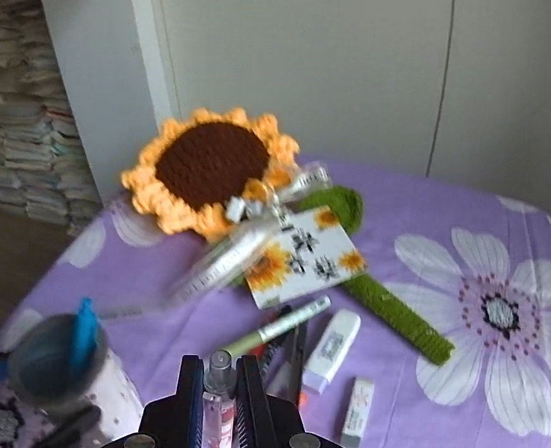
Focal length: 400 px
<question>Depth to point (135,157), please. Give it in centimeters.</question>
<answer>85.6 cm.</answer>
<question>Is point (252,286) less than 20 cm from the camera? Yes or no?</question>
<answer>No.</answer>
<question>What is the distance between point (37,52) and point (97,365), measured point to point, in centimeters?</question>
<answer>94.3 cm.</answer>
